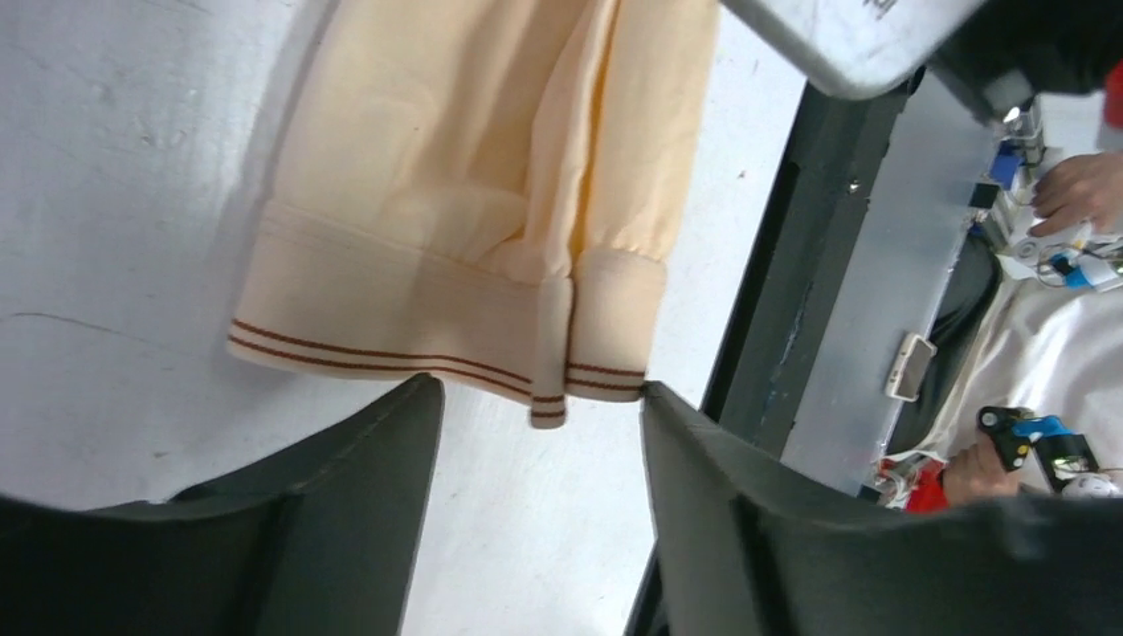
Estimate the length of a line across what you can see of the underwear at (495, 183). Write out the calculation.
Physical size ≈ 10.0 cm
Edge pixels: (285, 135), (678, 226)
Size in the image = sqrt((678 - 285)^2 + (226 - 135)^2) = 403 px
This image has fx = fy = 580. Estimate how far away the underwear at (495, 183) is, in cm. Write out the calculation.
Distance = focal length * physical size / size in the image = 580 * 10.0 / 403 = 14.4 cm
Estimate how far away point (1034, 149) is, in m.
0.792
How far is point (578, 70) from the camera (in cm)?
14.2
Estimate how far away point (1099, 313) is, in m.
0.896
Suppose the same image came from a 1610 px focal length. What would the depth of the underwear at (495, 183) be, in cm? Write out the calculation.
Distance = focal length * physical size / size in the image = 1610 * 10.0 / 403 = 40.0 cm
